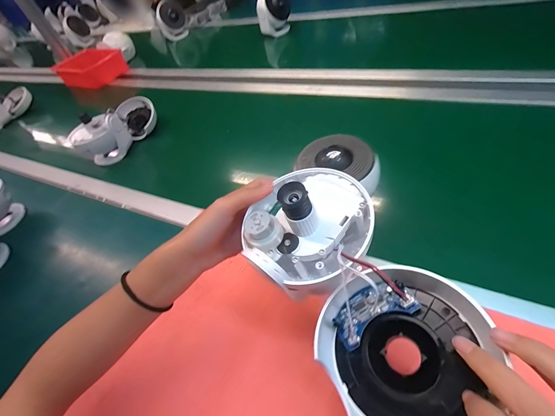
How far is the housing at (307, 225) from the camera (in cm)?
23.5
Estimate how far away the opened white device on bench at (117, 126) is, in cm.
70.4
